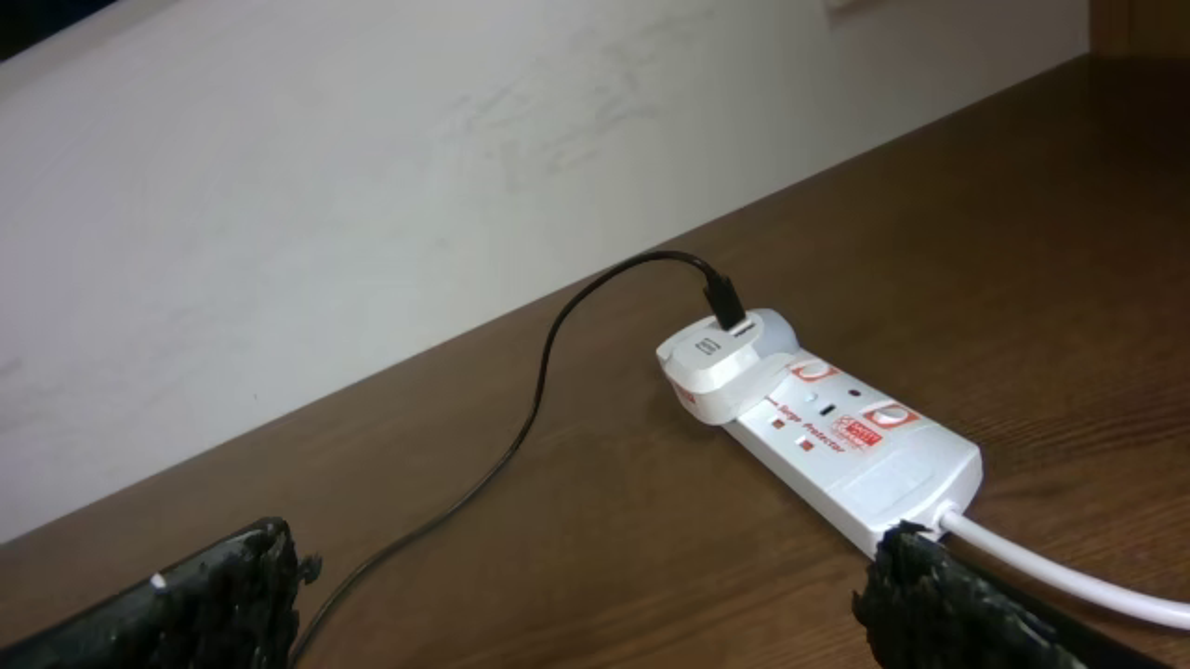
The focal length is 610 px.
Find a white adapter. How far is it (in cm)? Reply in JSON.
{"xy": [874, 463], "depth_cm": 26.5}
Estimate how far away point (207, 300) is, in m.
0.589
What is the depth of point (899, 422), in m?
0.280
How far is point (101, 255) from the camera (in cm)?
55.8
